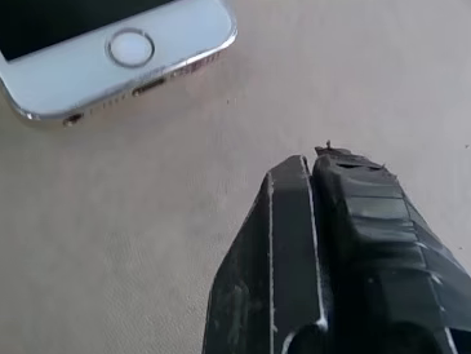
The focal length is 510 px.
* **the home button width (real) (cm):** 1.1
